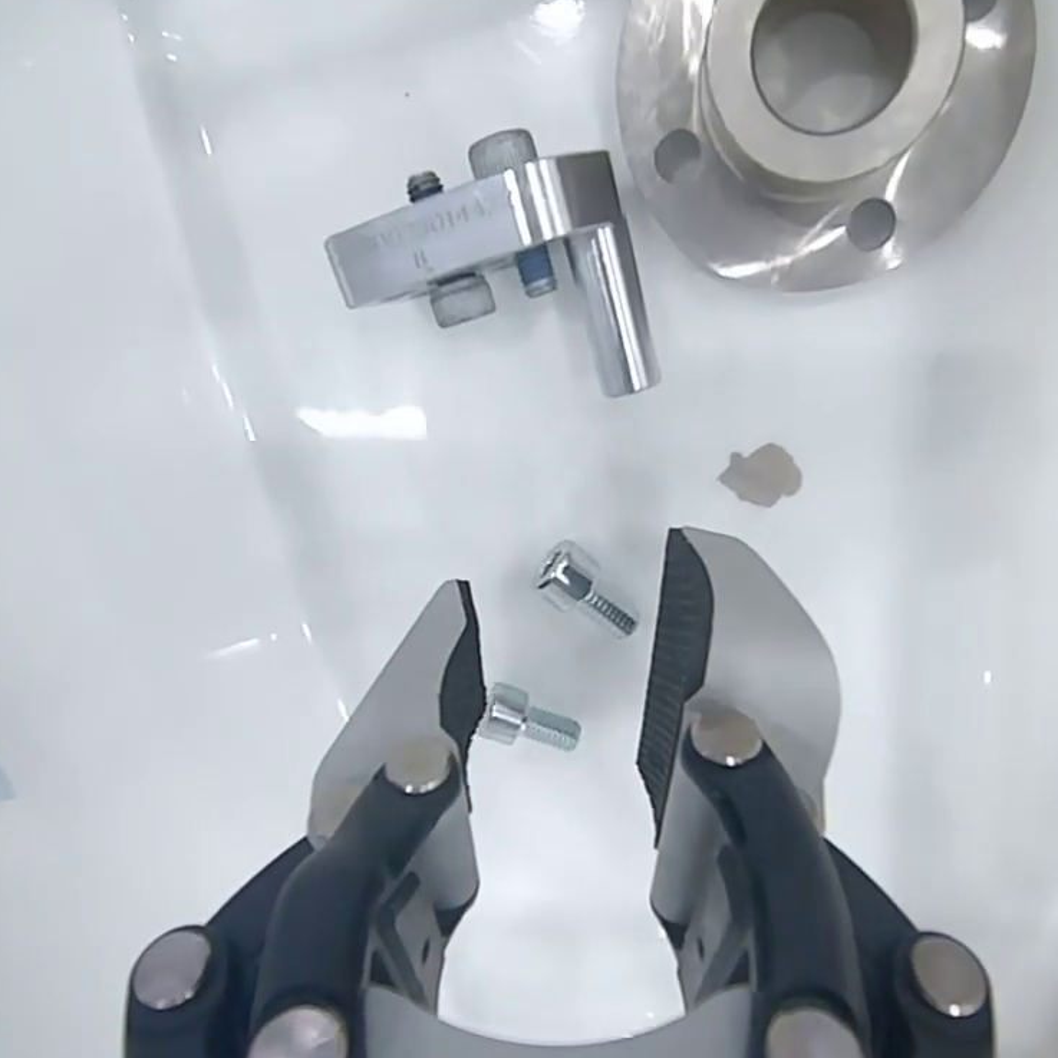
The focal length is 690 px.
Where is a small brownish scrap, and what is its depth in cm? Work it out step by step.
Pixel: (758, 474)
Endpoints: (735, 451), (789, 496)
Size in pixels = √((789 − 735)² + (496 − 451)²) = 70 px
Physical size ≈ 1.3 cm
Depth = focal length × physical size / size in pixels = 690 × 1.3 / 70 = 12.8 cm
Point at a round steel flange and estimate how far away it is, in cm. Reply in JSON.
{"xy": [827, 62], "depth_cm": 9.6}
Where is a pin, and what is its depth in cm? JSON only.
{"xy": [513, 251], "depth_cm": 9.6}
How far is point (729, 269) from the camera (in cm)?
10.9
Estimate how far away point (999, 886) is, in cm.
15.9
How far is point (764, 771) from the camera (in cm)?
8.3
